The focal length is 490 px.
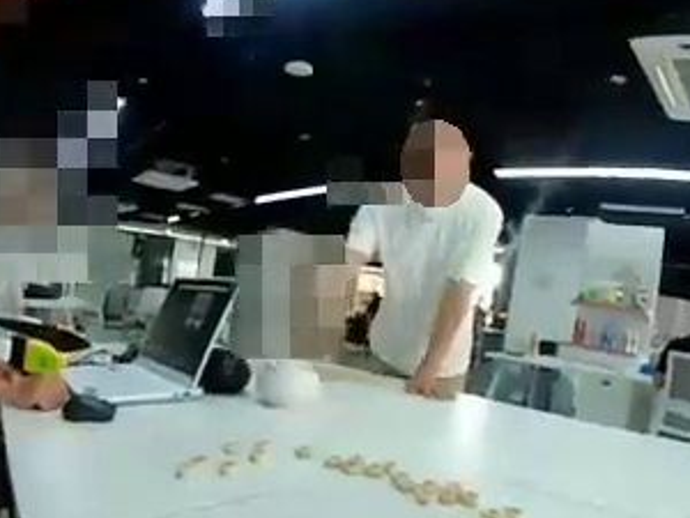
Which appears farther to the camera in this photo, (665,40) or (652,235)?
(652,235)

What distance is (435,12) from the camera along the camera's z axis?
2543 millimetres

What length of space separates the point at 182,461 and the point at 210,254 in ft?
19.69

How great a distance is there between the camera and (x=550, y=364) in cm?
349.1

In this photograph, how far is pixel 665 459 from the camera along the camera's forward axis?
70.0 cm

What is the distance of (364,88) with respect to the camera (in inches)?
144.24

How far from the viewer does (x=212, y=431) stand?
28.53 inches

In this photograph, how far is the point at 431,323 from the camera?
1.45 meters

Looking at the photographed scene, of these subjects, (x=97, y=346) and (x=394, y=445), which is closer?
(x=394, y=445)

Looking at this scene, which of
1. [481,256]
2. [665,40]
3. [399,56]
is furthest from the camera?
[399,56]

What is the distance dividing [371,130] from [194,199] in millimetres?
3070

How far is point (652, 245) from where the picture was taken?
3.70 metres

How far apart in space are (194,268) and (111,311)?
123.8cm

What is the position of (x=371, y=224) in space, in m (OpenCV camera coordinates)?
(0.082, -0.110, 1.567)

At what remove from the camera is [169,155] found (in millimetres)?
5675

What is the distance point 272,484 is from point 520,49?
111.67 inches

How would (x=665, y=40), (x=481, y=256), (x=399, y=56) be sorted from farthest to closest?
(x=399, y=56) > (x=665, y=40) > (x=481, y=256)

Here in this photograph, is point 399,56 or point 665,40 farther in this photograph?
point 399,56

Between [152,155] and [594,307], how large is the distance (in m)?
5.30

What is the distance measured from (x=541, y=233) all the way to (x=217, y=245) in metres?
4.04

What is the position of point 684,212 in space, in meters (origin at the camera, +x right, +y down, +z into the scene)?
(3.553, -0.684, 4.334)

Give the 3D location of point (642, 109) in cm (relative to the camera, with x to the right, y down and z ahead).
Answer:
(187.9, -113.4, 275.8)

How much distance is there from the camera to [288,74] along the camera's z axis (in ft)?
11.98
